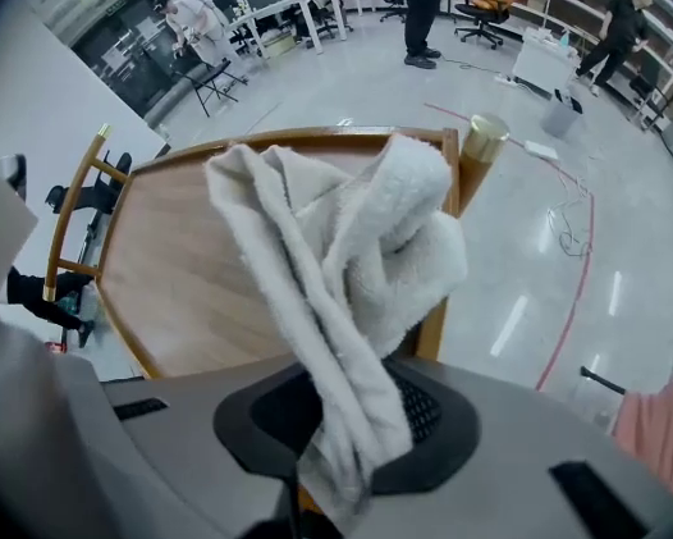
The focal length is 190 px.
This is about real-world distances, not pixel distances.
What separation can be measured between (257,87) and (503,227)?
2.634 metres

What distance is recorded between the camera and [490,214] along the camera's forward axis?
689 millimetres

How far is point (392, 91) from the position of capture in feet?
3.385

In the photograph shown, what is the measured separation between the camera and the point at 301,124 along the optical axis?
1.153 m

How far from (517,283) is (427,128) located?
37.46 inches

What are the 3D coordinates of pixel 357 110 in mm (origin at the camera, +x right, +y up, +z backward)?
(123, 1065, -1055)

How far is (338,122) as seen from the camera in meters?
1.067

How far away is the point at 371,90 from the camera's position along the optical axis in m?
1.086

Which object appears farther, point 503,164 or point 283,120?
point 283,120

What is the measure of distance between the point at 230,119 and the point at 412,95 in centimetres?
168.7

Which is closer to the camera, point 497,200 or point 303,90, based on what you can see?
point 497,200

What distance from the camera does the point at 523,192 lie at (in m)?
0.655

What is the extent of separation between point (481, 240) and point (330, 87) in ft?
5.341

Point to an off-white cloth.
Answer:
[343, 240]

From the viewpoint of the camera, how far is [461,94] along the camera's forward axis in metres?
0.876

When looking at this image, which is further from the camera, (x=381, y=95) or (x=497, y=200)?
(x=381, y=95)

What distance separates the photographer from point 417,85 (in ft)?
3.253

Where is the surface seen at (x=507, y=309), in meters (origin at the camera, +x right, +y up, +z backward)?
(0.666, -0.170, -0.594)
